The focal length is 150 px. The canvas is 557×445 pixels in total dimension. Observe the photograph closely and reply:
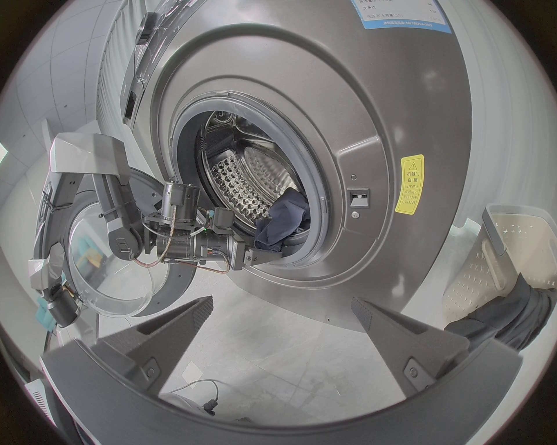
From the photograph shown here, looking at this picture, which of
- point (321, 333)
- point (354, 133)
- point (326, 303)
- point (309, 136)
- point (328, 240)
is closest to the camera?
point (354, 133)

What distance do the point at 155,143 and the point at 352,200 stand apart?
38.9 centimetres

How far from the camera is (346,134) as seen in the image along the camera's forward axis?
10.9 cm

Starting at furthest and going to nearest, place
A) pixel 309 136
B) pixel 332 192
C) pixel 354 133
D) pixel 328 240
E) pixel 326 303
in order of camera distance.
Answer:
1. pixel 326 303
2. pixel 328 240
3. pixel 332 192
4. pixel 309 136
5. pixel 354 133

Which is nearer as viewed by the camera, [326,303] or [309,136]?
[309,136]

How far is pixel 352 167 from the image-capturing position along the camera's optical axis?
0.126 metres

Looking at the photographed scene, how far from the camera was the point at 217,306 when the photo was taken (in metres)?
0.618

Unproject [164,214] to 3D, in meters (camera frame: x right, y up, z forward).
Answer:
(-0.165, 0.011, 0.184)

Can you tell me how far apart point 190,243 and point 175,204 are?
63 millimetres

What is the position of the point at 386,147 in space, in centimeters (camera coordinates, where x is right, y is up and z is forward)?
(8.4, 5.9, 9.5)

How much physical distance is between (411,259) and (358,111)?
16.8cm

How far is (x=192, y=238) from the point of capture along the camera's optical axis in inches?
8.21

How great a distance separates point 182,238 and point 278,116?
20.3 cm

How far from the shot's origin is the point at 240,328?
505 mm

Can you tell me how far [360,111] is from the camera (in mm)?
89

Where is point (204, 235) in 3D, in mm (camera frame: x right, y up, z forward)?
(-116, -21, 222)

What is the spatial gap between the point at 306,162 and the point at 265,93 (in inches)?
3.12

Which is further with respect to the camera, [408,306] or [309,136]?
[408,306]

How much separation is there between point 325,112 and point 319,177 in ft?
0.201

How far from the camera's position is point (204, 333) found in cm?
51.7

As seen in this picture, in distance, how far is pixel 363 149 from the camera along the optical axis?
0.108 meters

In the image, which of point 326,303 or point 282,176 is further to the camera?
point 282,176

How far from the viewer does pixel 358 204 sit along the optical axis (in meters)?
0.145
